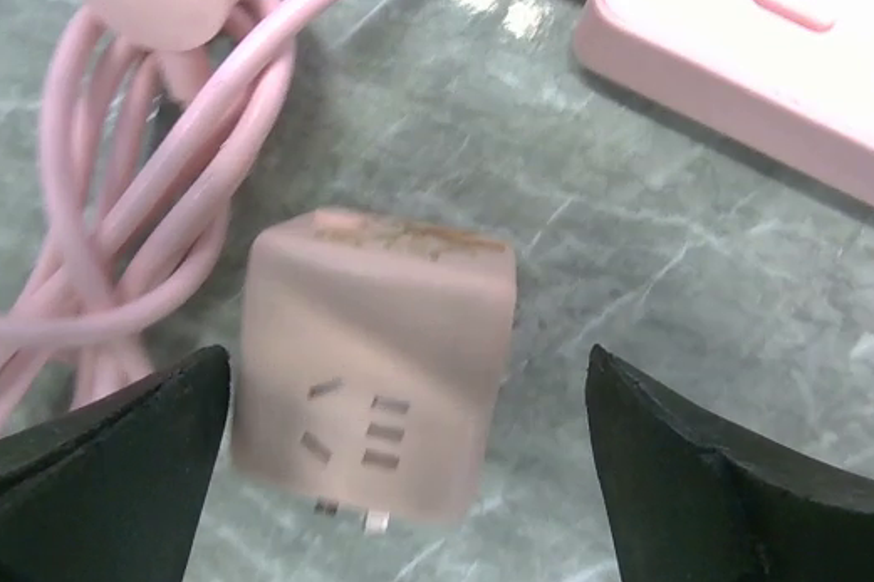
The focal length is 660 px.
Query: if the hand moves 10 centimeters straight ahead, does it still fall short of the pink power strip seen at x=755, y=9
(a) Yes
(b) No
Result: (b)
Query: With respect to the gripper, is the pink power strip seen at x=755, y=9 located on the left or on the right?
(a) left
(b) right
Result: (b)
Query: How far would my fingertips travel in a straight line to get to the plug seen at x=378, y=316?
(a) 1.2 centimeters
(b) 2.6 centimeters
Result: (b)
